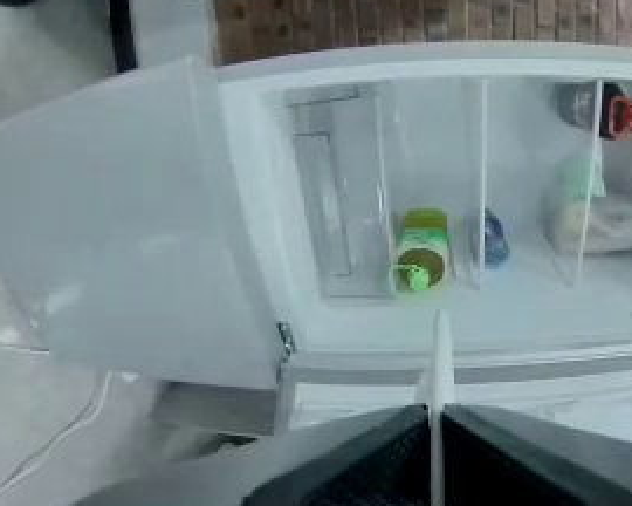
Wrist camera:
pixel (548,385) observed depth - 41.7 centimeters
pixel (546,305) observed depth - 54.9 centimeters
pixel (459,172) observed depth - 80.4 centimeters
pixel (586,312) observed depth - 49.9 centimeters
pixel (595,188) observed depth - 47.4 centimeters
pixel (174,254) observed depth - 51.2 centimeters
